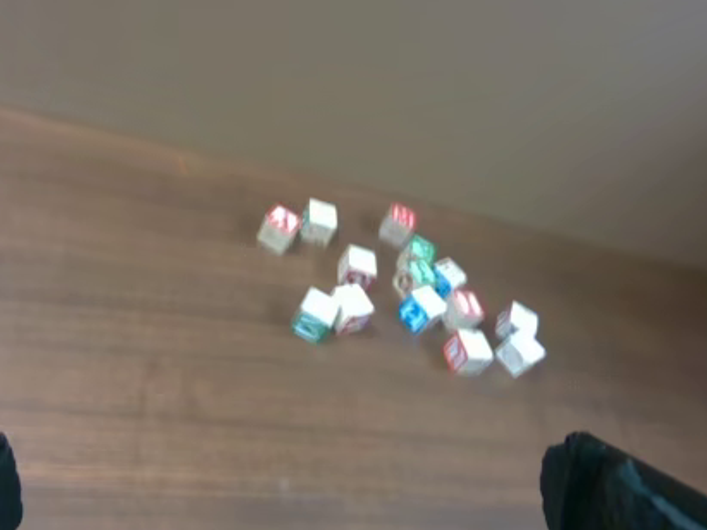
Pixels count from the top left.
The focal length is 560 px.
(1) So how far away from us is the surface at column 219, row 88 in this picture in mm?
Solution: 566 mm
(2) The surface at column 664, row 141 closer than 2000 mm to the lens?
Solution: yes
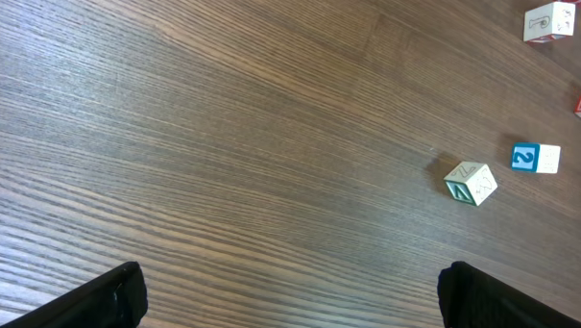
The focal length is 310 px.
(3) So how far away from us is the surface at column 360, row 50 in this picture in mm?
Solution: 277 mm
(4) The surface at column 426, row 164 closer than 600 mm to the lens?
Solution: yes
